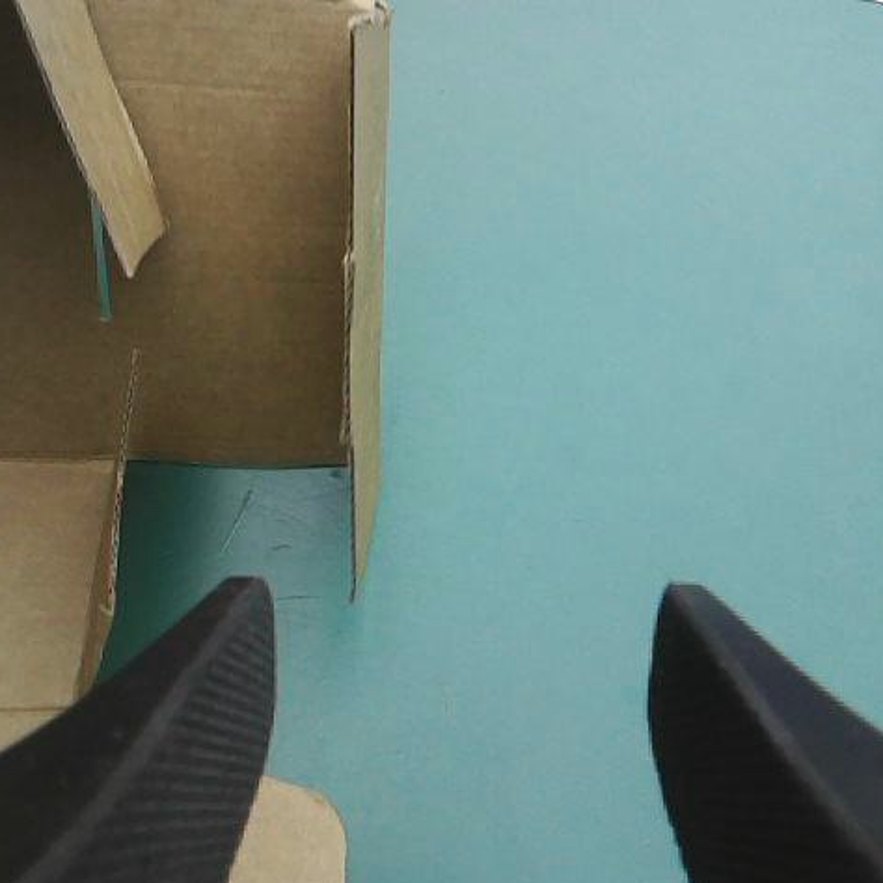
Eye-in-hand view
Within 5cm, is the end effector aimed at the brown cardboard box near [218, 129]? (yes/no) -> no
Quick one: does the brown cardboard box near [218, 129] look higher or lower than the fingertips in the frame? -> higher
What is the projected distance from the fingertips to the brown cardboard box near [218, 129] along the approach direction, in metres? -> 0.185m
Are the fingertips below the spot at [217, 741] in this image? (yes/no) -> no
